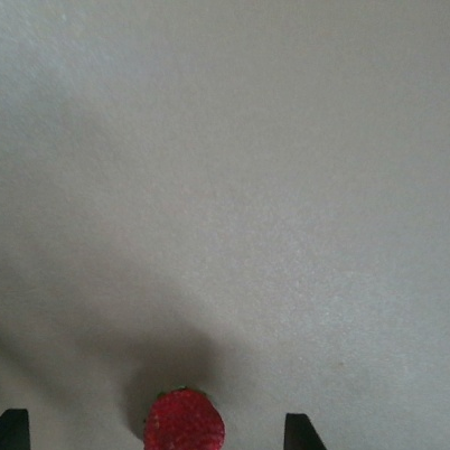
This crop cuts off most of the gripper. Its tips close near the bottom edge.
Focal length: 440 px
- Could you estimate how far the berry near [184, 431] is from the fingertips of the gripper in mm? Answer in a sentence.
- That's about 17mm.
